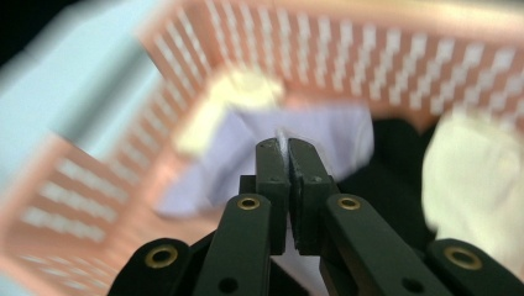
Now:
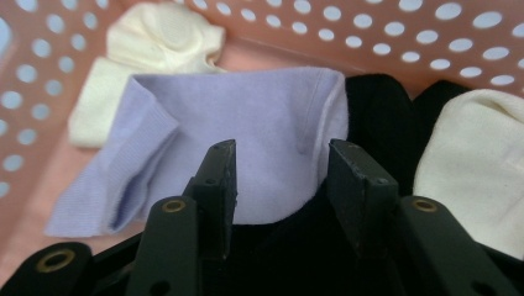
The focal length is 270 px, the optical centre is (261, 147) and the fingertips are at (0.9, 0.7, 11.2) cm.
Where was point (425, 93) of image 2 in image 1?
[429, 131]
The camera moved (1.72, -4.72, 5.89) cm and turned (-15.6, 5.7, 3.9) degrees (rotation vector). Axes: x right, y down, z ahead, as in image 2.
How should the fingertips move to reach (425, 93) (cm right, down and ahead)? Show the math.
In image 1: (429, 131)
Lens distortion: small
Corrected for the turn = (429, 131) rotated by (15.6, -5.7, -3.9) degrees = (398, 46)
Shift in y = 46 − 93 = -47 px
Pixels from centre = 46 − 147 = -101 px
Depth = (focal length × move down − pixels from centre × move ahead) / shift = (270 × (-4.72) − (-101) × 5.89) / (-47) = (-1274.4 − (-594.89)) / (-47) = -679.51 / (-47) = 14.5 cm
Right of the camera ≈ 9.0 cm
Down from the camera ≈ -3.0 cm
Offset = (right, down, depth) − fingertips = (9.0, -3.0, 14.5) − (0.9, 0.7, 11.2) = (8.1, -3.7, 3.3) cm
Between the fingers? no
